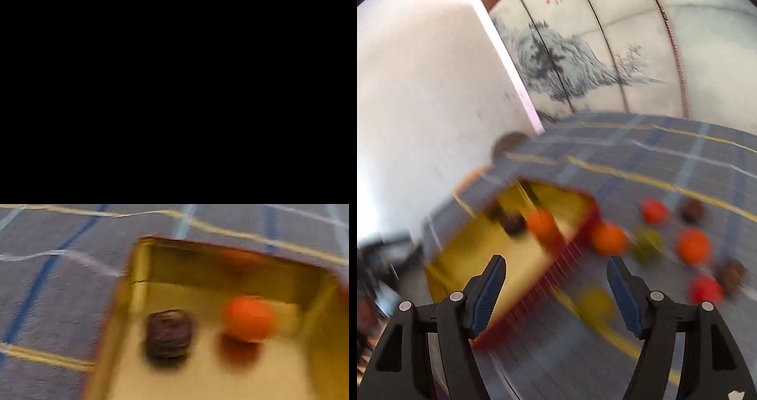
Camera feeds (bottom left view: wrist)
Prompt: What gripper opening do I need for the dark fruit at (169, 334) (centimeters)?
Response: I'd say 3.3 cm.

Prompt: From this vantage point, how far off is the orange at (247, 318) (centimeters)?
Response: Roughly 26.3 cm.

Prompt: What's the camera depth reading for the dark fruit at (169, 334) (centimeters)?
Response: Roughly 25.7 cm.

